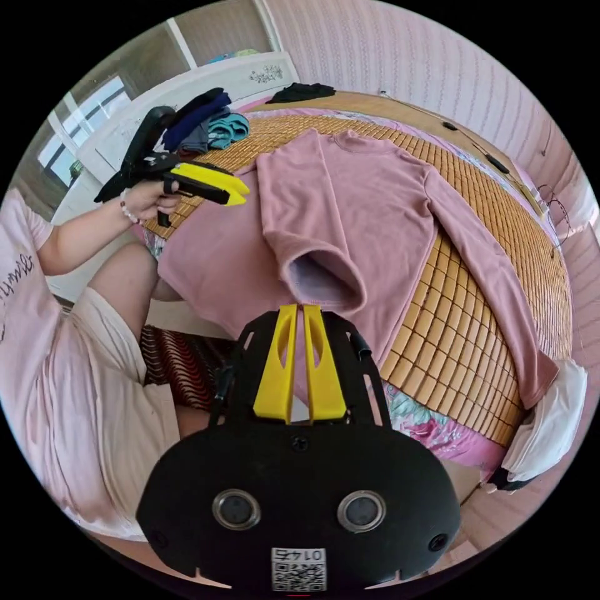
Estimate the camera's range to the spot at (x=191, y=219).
425 mm.
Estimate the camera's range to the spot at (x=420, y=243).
297 mm.
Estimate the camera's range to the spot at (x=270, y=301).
308 mm.
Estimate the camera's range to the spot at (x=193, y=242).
392 mm.
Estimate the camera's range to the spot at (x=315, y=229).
339 mm.
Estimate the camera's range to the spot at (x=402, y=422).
234 mm.
